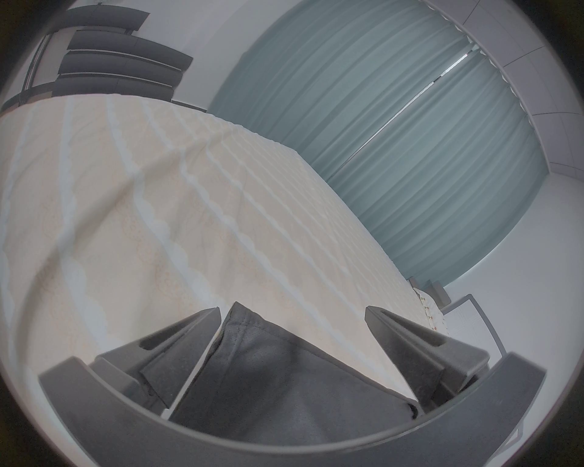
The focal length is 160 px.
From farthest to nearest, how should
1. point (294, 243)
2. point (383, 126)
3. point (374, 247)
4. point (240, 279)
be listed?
point (383, 126) > point (374, 247) > point (294, 243) > point (240, 279)

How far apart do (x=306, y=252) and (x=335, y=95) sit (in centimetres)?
146.1

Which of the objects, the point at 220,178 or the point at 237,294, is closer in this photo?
the point at 237,294

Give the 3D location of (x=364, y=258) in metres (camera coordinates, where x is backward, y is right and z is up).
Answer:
(-0.496, 0.248, -0.085)

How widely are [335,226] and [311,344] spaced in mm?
380

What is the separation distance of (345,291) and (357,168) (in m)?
1.23

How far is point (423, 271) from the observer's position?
1329 mm

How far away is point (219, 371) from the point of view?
73 millimetres

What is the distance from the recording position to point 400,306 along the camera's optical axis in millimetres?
478

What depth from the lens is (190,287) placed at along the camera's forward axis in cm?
10.2

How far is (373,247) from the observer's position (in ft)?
2.61

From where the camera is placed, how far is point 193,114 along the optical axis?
29.9 cm

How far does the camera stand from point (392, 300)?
1.436 ft

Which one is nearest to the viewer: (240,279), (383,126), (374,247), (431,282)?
(240,279)

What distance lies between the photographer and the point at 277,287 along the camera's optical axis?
0.531 feet

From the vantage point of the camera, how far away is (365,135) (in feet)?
3.55

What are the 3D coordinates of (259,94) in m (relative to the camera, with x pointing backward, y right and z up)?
(-1.215, -0.303, 1.352)

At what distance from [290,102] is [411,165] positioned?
3.860ft

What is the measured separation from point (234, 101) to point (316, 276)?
1.93m

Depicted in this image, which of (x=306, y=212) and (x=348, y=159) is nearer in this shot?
(x=306, y=212)

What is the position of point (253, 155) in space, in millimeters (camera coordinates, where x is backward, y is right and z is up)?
(-381, -99, 201)

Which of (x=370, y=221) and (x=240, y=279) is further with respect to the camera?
(x=370, y=221)

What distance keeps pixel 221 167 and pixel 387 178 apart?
1.33 metres
